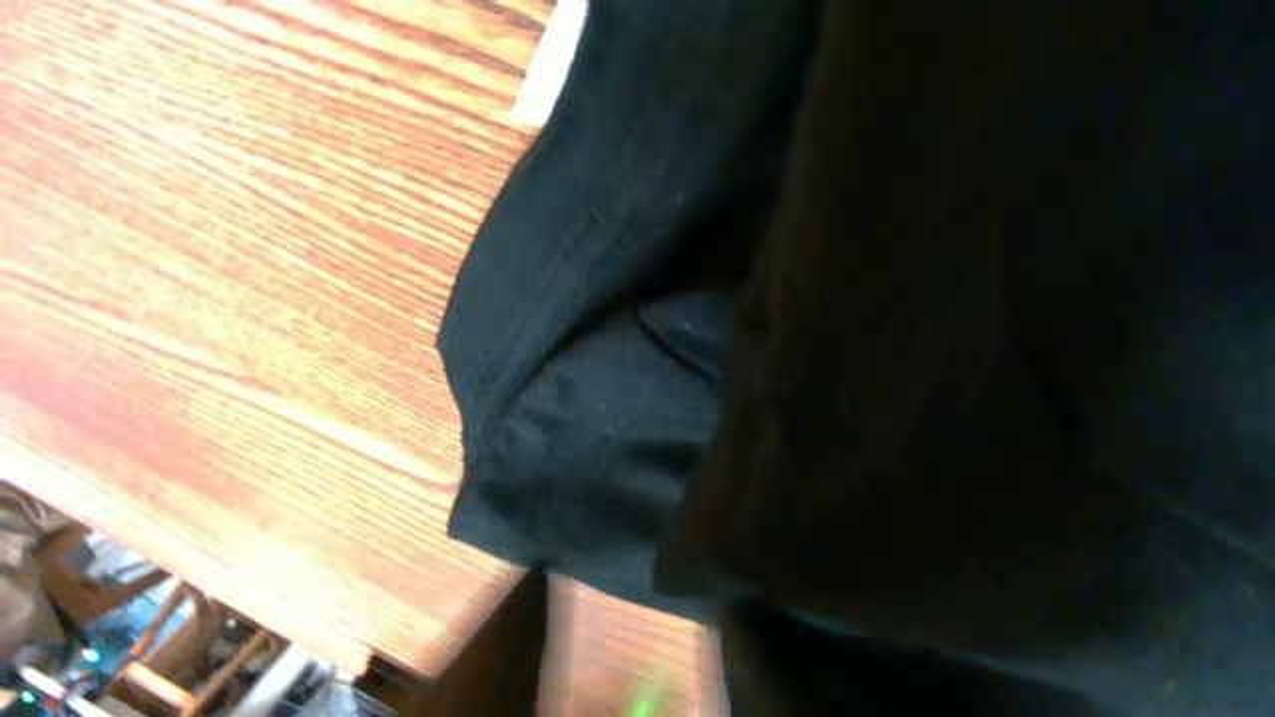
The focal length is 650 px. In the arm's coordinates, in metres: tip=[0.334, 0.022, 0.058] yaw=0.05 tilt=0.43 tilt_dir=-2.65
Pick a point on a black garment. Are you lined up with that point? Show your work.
Black garment: at (957, 299)
Going straight down, the gripper lands at: (734, 380)
Offset right in the image ≈ 0.036 m
Offset up in the image ≈ 0.024 m
Image right, in the arm's axes = (cos(yaw), sin(yaw)) = (cos(0.05), sin(0.05)) = (0.999, 0.050)
Image up, in the arm's axes = (-sin(yaw), cos(yaw)) = (-0.050, 0.999)
Move = offset right × image right + offset up × image up = 0.036 × (0.999, 0.050) + 0.024 × (-0.050, 0.999) = (0.035, 0.026) m
Target = tip + move = (0.334, 0.022) + (0.035, 0.026) = (0.369, 0.048) m
Length of the move = √(0.035² + 0.026²) = 0.044 m
Lined up (within 0.02 m)? 0.044 ≥ 0.02, so no
